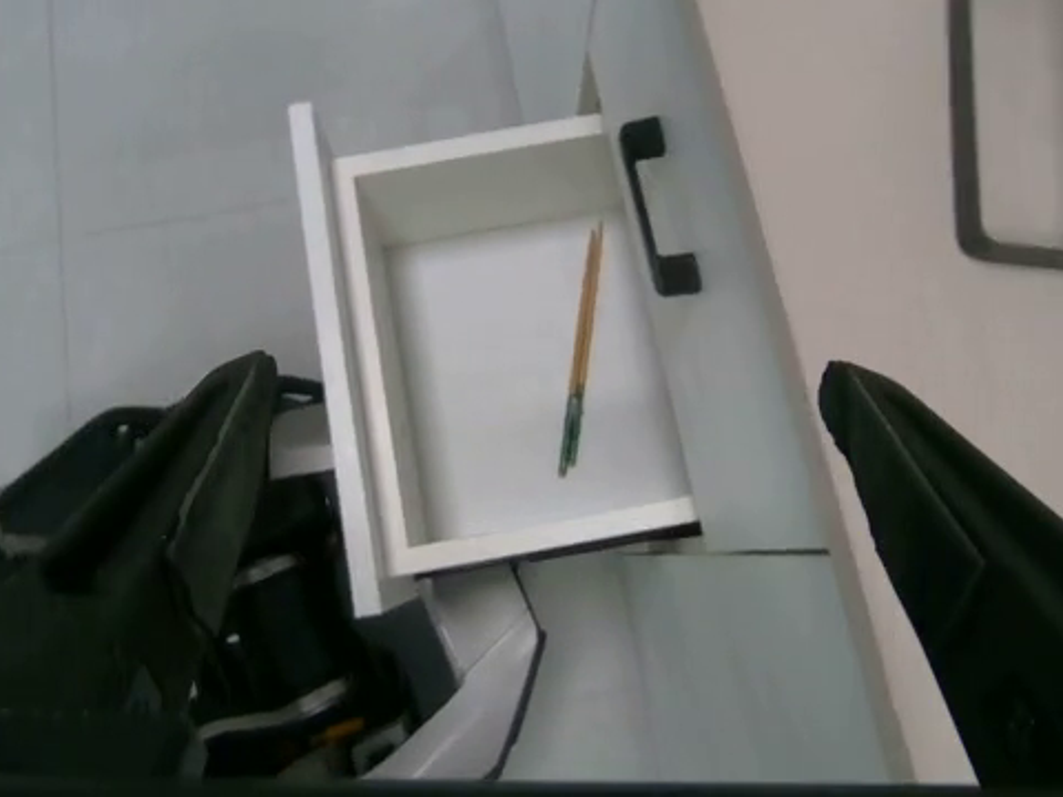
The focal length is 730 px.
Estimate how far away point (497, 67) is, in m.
1.182
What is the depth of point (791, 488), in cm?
29.7
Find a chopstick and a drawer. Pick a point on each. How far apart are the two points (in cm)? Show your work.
Chopstick: pixel (594, 242), depth ≈ 69.7 cm
Drawer: pixel (446, 222), depth ≈ 64.3 cm
Difference in the image plane ≈ 13.9 cm
Depth difference = 69.7 − 64.3 = 5.4 cm
Distance = √(difference in the image plane² + depth difference²) = √(13.9² + 5.4²) = 14.9 cm
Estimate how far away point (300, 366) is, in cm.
111.5
